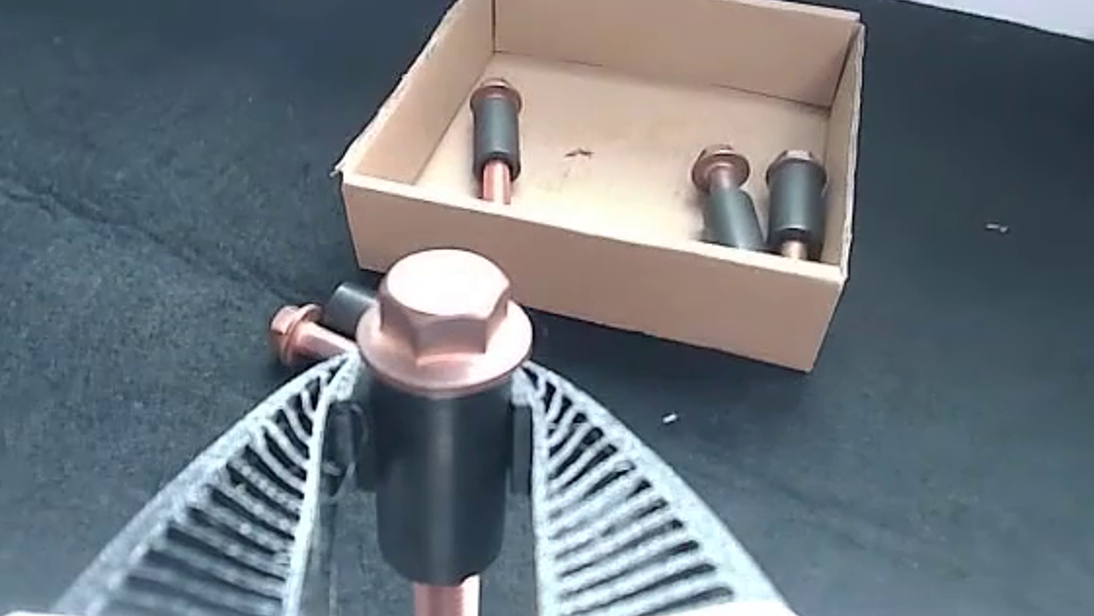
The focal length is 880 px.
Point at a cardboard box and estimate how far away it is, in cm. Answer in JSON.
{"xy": [636, 73], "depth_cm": 38.3}
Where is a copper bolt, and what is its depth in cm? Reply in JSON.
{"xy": [445, 609], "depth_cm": 13.5}
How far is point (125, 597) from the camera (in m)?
0.084
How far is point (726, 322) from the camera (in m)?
0.266
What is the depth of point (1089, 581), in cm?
22.4
